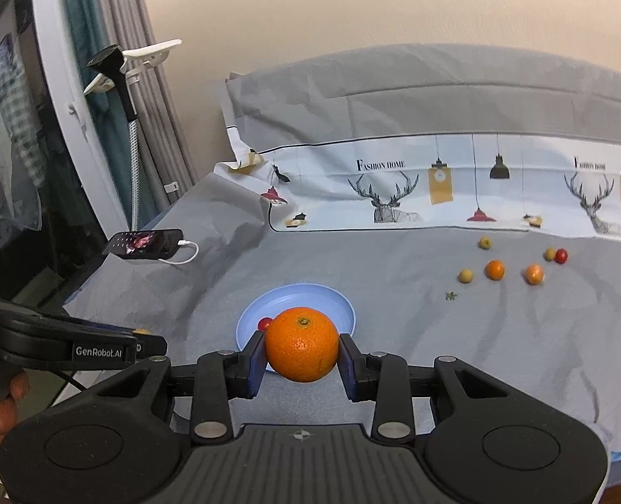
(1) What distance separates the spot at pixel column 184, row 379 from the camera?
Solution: Around 3.3 inches
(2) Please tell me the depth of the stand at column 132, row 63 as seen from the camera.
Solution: Around 27.4 inches
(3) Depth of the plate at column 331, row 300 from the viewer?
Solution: Around 21.5 inches
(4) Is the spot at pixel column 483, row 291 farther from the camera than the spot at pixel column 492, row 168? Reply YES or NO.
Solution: NO
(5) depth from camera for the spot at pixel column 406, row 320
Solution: Around 19.3 inches
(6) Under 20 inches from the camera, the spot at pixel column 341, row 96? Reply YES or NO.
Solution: NO
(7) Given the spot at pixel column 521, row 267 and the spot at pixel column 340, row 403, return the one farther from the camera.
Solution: The spot at pixel column 521, row 267
